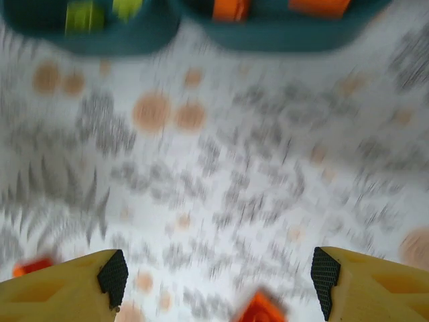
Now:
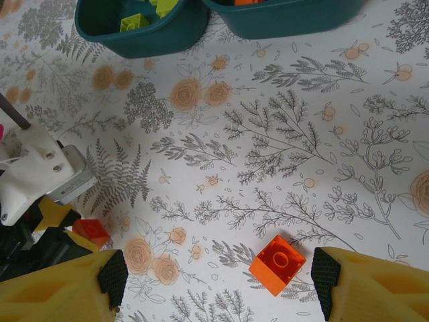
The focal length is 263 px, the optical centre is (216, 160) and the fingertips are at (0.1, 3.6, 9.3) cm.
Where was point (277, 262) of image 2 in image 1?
out of view
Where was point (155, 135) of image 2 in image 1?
[115, 158]
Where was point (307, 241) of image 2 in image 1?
[289, 296]
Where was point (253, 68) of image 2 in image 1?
[234, 87]
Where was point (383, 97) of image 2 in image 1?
[380, 140]
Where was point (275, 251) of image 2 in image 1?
[256, 311]
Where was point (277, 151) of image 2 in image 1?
[259, 192]
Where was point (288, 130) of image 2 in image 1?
[272, 168]
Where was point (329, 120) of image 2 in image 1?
[319, 161]
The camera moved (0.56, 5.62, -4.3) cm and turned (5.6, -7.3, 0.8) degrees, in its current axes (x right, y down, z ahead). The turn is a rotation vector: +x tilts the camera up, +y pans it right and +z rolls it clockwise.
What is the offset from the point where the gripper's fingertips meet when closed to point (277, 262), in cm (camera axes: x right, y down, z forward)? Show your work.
Same point in image 1: out of view, so can't triangulate
Depth: about 21.3 cm
Right of the camera = (x - centre x) * depth / focal length = (277 - 216) * 21.3 / 263 = 4.9 cm
Down from the camera = (y - centre y) * depth / focal length = (262 - 160) * 21.3 / 263 = 8.3 cm
Offset = (right, down, depth) - fingertips = (4.9, 8.3, 21.3) - (0.1, 3.6, 9.3) = (4.8, 4.7, 12.0) cm
If I closed now, would that point be between the fingertips? no
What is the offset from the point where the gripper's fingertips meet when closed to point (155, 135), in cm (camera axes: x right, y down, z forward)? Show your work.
Same point in image 1: (115, 158)
Lens distortion: small
Corrected for the turn = (115, 158) rotated by (-5.6, 7.3, -0.8) degrees = (152, 185)
Disparity in y = 185 - 135 = 50 px
Pixels from centre = 185 - 160 = 25 px
Depth = (focal length * move down - pixels from centre * move ahead) / disparity = (263 * 5.62 - 25 * (-4.3)) / 50 = (1478.06 - (-107.5)) / 50 = 1585.56 / 50 = 31.7 cm
Right of the camera = (x - centre x) * depth / focal length = (155 - 216) * 31.7 / 263 = -7.4 cm
Down from the camera = (y - centre y) * depth / focal length = (135 - 160) * 31.7 / 263 = -3.0 cm
Offset = (right, down, depth) - fingertips = (-7.4, -3.0, 31.7) - (0.1, 3.6, 9.3) = (-7.5, -6.6, 22.4) cm
If I closed now, would that point be between the fingertips? no
